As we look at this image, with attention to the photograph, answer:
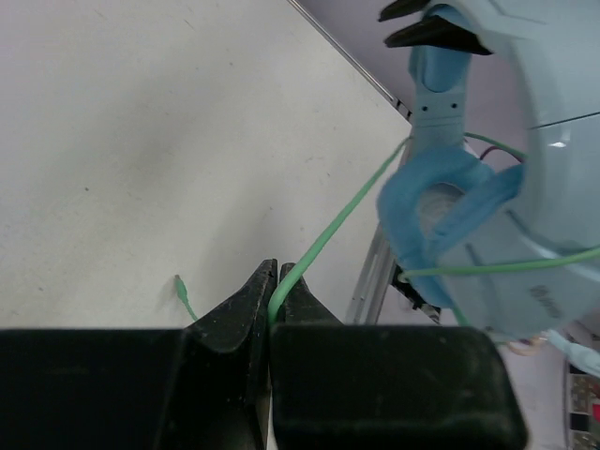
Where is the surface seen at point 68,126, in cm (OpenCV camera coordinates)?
(-21.5, -9.9, 35.0)

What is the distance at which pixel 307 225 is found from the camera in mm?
474

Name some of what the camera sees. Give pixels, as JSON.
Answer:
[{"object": "pale green cable", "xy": [339, 219]}]

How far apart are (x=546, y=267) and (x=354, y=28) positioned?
0.602 metres

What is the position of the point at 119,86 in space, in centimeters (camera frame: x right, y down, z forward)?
(-18.5, -15.1, 38.9)

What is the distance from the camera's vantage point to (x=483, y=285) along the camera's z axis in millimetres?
203

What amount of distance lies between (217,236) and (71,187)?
145mm

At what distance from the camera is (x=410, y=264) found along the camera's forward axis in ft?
0.874

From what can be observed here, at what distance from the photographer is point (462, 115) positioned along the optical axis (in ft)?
0.943

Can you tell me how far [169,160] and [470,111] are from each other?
58.4cm

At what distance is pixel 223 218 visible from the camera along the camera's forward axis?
1.353 feet

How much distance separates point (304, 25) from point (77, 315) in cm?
52.6

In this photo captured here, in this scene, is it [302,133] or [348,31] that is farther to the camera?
[348,31]

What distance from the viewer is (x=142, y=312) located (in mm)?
339

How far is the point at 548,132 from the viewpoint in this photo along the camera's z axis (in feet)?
0.494

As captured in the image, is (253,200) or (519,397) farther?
(519,397)

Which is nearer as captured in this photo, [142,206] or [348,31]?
[142,206]

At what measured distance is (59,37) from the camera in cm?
36.9
